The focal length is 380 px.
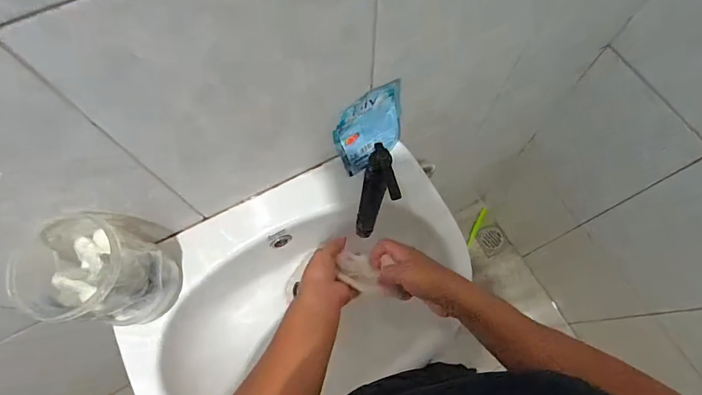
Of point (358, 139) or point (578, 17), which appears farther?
point (578, 17)

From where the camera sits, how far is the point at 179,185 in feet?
1.405

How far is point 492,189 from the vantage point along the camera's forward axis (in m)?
1.191

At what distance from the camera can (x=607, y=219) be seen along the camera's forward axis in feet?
3.004

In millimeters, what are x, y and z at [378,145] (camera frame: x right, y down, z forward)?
(34, -65, 480)

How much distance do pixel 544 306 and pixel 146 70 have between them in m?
1.339

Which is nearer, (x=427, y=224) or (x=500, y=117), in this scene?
(x=427, y=224)

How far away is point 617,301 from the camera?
3.381ft

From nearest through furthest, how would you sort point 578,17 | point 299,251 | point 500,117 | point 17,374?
point 299,251 → point 578,17 → point 500,117 → point 17,374

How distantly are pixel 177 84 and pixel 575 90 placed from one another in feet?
2.731

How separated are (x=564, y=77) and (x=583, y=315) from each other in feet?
2.418

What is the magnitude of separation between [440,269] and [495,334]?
0.086m

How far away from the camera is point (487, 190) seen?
1214 millimetres

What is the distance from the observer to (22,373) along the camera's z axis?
1.180 m

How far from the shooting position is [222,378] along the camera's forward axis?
1.783 ft

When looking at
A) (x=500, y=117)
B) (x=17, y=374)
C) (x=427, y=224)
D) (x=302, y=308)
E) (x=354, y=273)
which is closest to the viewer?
(x=302, y=308)

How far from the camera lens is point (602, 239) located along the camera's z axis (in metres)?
0.960

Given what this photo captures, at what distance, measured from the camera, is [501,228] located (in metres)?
1.295

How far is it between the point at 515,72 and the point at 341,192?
648 mm

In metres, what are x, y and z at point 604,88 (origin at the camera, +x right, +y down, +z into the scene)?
(0.515, -0.222, 0.781)

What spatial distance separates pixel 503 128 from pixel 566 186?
0.225 m

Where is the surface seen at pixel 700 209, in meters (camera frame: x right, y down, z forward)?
(0.637, 0.022, 0.701)

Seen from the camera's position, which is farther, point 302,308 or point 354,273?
point 354,273
